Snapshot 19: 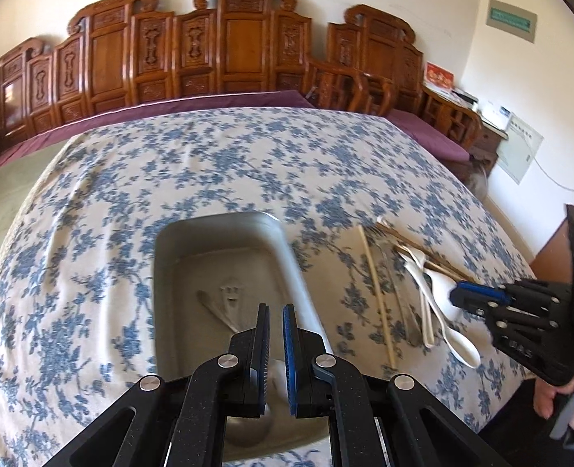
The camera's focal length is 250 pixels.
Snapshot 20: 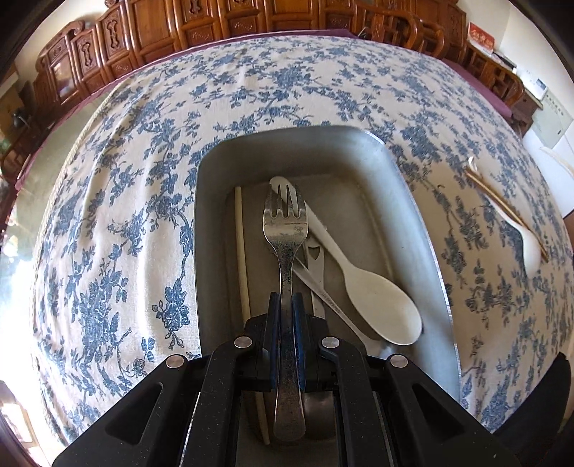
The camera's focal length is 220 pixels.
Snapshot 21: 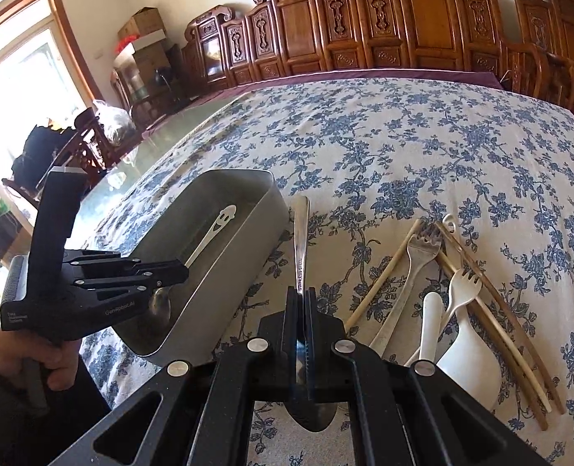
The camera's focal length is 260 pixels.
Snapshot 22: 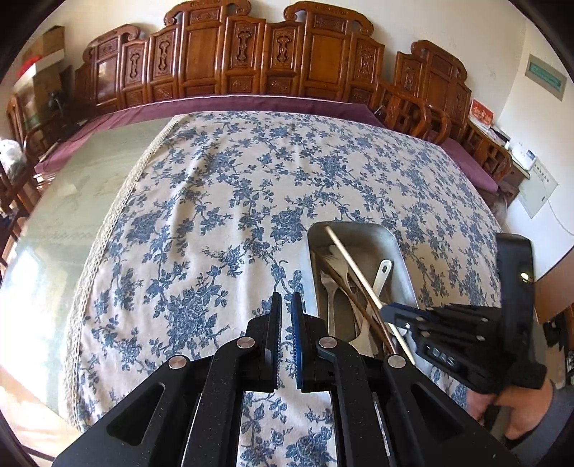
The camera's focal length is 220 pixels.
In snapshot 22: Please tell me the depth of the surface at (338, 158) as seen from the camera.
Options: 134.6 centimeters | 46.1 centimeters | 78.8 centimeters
46.1 centimeters

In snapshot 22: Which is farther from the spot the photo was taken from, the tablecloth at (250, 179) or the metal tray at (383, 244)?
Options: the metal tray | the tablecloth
the tablecloth

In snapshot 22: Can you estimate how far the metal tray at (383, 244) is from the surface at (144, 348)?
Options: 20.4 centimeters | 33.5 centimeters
33.5 centimeters

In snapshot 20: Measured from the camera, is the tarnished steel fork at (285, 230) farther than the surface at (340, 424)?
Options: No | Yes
Yes

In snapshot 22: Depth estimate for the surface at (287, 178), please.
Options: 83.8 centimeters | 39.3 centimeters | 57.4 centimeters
39.3 centimeters

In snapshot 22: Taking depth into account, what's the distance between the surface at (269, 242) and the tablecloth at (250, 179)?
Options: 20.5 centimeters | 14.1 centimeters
14.1 centimeters

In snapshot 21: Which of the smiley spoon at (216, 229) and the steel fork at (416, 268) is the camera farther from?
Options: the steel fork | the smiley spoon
the smiley spoon

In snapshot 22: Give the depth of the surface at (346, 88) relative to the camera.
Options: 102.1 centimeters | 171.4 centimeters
102.1 centimeters

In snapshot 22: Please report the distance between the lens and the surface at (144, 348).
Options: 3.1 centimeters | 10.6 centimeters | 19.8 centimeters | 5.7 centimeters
19.8 centimeters

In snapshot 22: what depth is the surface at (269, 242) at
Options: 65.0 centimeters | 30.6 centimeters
30.6 centimeters

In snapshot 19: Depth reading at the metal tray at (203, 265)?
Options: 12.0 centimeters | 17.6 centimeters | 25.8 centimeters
25.8 centimeters

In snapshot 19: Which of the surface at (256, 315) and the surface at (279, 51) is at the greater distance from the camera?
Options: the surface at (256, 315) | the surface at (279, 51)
the surface at (279, 51)

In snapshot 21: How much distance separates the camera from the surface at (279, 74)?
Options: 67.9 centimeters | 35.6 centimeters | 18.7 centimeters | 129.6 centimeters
129.6 centimeters

